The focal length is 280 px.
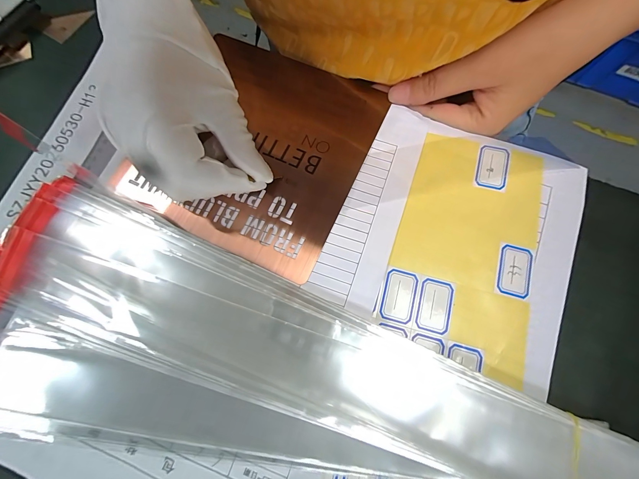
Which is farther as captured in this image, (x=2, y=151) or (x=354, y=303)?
(x=2, y=151)

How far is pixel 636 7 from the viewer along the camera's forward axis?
0.154 meters

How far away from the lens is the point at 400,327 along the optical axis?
6.52 inches

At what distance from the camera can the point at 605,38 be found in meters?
0.161

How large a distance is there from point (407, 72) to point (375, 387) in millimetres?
245

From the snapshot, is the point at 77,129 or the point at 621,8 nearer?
the point at 621,8

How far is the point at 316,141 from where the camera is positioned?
0.655ft

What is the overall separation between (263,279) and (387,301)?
0.076 metres

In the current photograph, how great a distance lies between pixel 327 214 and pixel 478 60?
0.135m

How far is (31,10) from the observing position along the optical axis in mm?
230

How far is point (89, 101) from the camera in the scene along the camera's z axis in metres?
0.213

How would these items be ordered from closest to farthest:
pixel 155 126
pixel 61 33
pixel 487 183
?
pixel 155 126, pixel 487 183, pixel 61 33

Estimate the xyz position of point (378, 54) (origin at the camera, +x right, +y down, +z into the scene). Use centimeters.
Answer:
(4.1, -12.8, 19.2)

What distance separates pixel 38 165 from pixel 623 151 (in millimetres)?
1688

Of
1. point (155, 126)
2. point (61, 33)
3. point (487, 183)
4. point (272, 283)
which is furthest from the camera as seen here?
point (61, 33)

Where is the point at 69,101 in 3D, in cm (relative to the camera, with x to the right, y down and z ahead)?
(-19.0, -10.5, 21.1)

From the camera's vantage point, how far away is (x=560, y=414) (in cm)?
14.3

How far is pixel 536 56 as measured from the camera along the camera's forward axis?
6.41 inches

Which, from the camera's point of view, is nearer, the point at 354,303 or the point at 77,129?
the point at 354,303

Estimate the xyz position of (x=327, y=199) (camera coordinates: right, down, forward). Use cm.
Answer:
(0.5, -2.7, 18.8)

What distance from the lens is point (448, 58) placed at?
0.171 m

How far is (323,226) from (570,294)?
15.4 cm

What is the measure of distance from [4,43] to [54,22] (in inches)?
1.58
